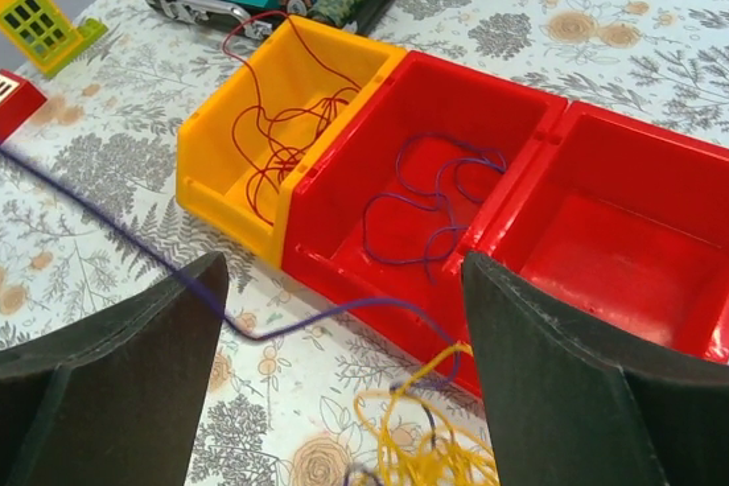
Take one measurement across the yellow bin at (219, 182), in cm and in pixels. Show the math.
Actual size ≈ 18.0 cm
Edges: (213, 225), (330, 28)
Size in pixels = √((330 − 213)² + (225 − 28)²) = 229 px
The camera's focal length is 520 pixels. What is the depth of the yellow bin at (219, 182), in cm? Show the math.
Distance from the camera = focal length × actual size / size in pixels = 520 × 18.0 / 229 = 40.9 cm
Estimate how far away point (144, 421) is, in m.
0.091
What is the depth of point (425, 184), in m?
0.401
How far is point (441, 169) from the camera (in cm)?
37.3
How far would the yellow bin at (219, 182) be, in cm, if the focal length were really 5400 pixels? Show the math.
Distance from the camera = focal length × actual size / size in pixels = 5400 × 18.0 / 229 = 424.5 cm
